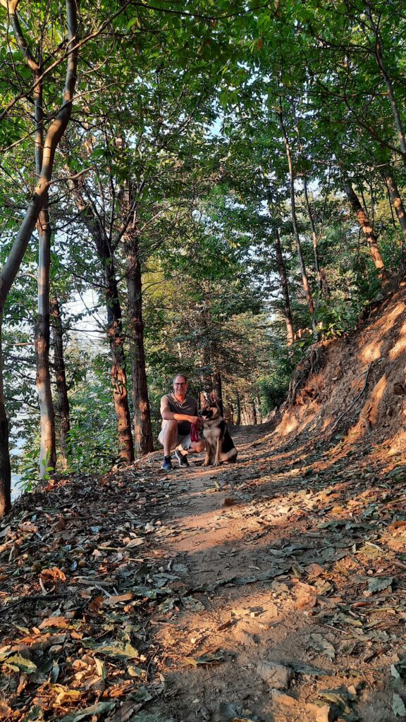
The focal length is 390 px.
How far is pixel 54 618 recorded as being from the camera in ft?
7.91

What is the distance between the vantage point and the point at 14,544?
3.42m

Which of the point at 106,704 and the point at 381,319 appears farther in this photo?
the point at 381,319

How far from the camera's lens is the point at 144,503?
5250mm

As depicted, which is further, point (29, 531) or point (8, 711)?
point (29, 531)

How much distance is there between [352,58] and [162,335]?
29.0ft

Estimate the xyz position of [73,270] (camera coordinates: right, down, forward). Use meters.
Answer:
(-3.49, -2.44, 10.58)

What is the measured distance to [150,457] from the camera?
9883mm

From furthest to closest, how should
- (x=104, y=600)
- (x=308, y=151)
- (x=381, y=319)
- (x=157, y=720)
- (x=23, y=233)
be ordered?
(x=308, y=151)
(x=381, y=319)
(x=23, y=233)
(x=104, y=600)
(x=157, y=720)

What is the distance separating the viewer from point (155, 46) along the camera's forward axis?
5.26 metres

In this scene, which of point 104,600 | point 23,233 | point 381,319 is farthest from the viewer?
point 381,319

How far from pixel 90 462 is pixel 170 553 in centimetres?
553

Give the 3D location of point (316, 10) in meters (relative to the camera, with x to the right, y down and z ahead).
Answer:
(1.83, -5.61, 6.29)

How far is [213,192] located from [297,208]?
19.3 ft

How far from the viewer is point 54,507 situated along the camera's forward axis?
4.67 metres

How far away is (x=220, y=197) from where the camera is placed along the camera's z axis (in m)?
13.8

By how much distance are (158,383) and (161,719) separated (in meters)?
15.2

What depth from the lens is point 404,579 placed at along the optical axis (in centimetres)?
250

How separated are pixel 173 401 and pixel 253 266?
39.2ft

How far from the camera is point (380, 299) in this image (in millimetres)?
8469

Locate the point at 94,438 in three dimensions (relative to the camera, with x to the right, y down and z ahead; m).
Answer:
(-3.59, 2.57, 12.92)

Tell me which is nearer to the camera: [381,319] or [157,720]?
[157,720]

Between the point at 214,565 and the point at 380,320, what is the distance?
20.6ft
